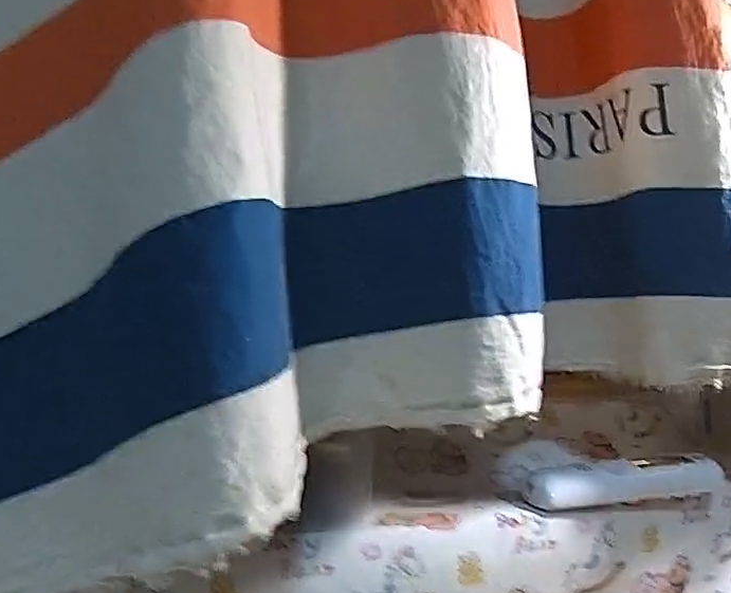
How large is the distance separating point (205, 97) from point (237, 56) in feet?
0.087

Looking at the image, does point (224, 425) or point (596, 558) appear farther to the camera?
point (596, 558)

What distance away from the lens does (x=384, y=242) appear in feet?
0.986

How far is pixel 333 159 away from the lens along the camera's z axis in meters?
0.305

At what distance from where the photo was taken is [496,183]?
11.67 inches

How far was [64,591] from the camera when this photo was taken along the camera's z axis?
0.213 meters

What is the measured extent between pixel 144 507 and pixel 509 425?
13.34 inches

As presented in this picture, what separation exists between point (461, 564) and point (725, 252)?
0.772 feet

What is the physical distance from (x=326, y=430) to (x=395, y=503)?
11.0cm

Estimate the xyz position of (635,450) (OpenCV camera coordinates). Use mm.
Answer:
(220, 114, 483)

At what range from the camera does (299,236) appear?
0.975 feet

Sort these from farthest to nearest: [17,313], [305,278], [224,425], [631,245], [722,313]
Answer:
[631,245], [722,313], [305,278], [17,313], [224,425]

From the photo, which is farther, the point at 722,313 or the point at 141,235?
the point at 722,313

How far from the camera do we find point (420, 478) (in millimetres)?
420

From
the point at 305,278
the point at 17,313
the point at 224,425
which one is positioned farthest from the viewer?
the point at 305,278

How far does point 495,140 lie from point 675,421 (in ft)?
1.131

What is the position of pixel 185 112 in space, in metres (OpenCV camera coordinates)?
(-0.062, -0.068, 0.221)

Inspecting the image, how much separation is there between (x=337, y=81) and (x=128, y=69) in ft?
0.355

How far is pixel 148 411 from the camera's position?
205 mm

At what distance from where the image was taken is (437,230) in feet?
0.955

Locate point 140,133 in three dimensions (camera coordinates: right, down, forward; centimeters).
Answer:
(-7.9, -6.3, 22.3)

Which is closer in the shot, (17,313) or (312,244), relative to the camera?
(17,313)

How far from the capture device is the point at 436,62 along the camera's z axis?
0.299m
